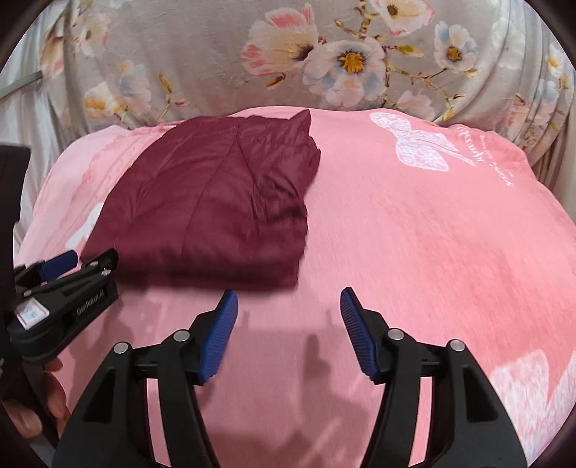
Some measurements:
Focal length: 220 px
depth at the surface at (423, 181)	11.3 in
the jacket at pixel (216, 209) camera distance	6.5 in
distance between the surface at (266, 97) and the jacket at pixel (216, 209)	18.1 in
